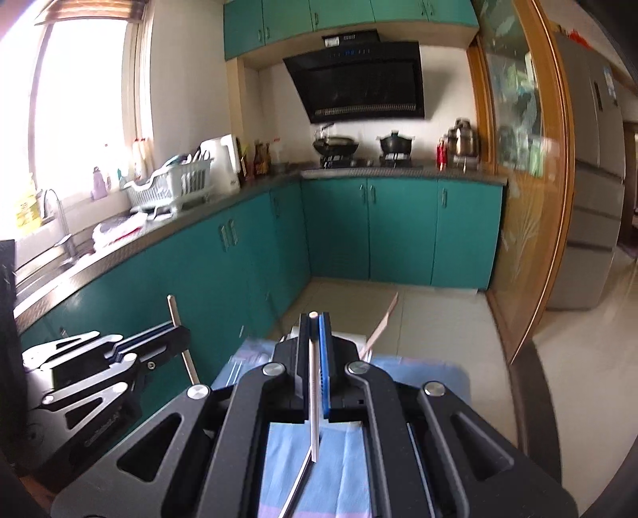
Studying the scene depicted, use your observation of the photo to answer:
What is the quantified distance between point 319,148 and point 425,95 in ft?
3.059

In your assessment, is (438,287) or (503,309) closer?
(503,309)

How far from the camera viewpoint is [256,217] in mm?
1112

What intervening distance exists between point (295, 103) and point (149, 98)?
1.184m

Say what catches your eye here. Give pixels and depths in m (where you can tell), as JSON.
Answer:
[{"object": "wood-framed glass door", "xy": [518, 179]}, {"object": "black range hood", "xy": [359, 79], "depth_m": 1.324}, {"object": "wok", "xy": [335, 145], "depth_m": 1.457}, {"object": "white dish rack", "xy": [171, 187], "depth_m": 0.737}, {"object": "dark pot", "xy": [394, 144], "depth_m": 1.388}]

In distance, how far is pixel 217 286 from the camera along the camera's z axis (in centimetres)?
89.1

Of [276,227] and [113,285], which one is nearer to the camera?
[113,285]

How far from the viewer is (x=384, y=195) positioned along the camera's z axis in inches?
53.71

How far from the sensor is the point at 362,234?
1519 mm

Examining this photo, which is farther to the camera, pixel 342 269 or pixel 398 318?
pixel 342 269

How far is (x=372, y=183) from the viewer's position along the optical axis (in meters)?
1.355

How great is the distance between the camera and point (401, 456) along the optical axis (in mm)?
40

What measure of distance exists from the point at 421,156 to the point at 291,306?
4.691 feet

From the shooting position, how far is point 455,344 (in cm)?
106.9

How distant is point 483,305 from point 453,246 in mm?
442

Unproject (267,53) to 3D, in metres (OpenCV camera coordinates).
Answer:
(-0.363, -1.557, 1.351)

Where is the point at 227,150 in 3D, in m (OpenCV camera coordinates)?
(-0.385, -0.478, 0.956)

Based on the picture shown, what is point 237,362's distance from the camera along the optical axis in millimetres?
537
